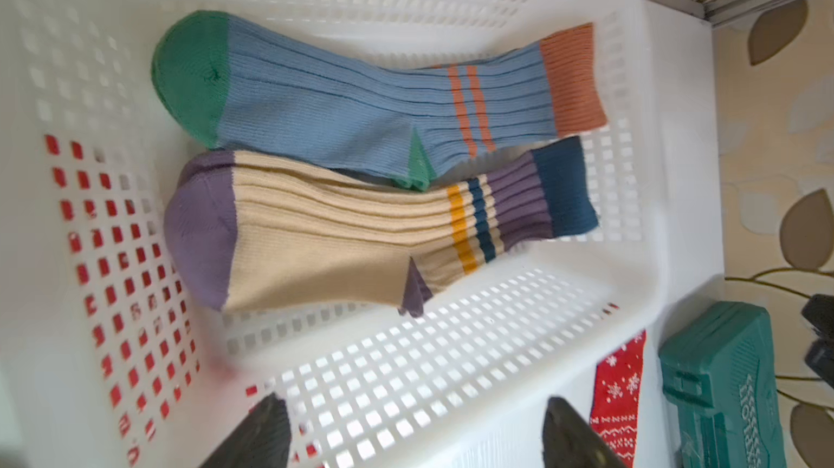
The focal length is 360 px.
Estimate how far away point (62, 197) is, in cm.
11.5
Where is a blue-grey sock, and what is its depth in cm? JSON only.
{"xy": [336, 112], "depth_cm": 23.0}
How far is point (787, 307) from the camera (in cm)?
53.5
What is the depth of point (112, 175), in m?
0.145
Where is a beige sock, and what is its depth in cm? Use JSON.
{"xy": [336, 235], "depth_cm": 23.3}
